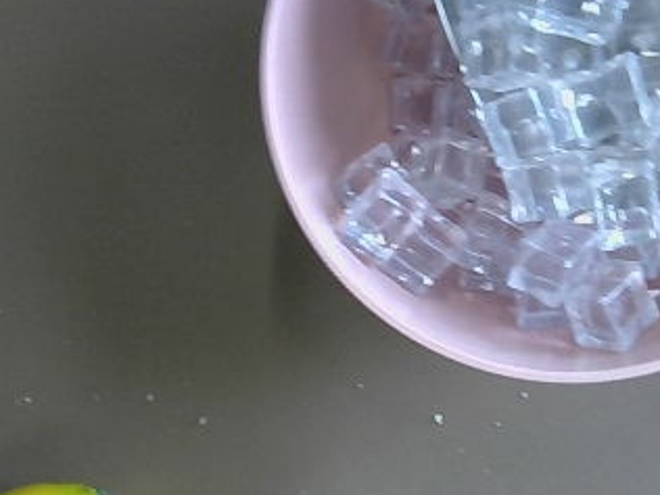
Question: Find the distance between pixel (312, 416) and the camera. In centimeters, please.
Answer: 40.4

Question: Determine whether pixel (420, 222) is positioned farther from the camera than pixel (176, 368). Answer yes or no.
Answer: no

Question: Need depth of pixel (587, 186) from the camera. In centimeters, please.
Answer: 31.2

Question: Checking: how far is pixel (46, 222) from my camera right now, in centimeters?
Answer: 41.2

